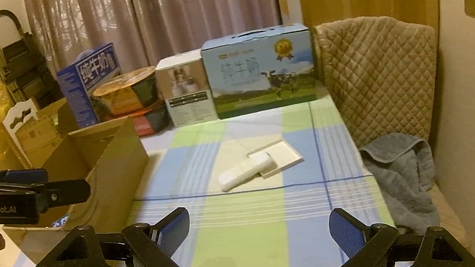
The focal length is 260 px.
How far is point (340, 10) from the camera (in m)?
0.675
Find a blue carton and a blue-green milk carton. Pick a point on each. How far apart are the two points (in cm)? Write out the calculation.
Blue carton: pixel (89, 82), depth ≈ 62.1 cm
Blue-green milk carton: pixel (262, 74), depth ≈ 64.0 cm
Difference in the image plane ≈ 50.5 cm
Depth difference = 64.0 - 62.1 = 1.9 cm
Distance = √(difference in the image plane² + depth difference²) = √(50.5² + 1.9²) = 50.5 cm
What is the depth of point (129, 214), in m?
0.472
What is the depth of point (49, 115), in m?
1.006
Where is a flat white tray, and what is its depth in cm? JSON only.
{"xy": [282, 156], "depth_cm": 53.0}
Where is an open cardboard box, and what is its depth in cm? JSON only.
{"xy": [115, 159], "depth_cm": 45.8}
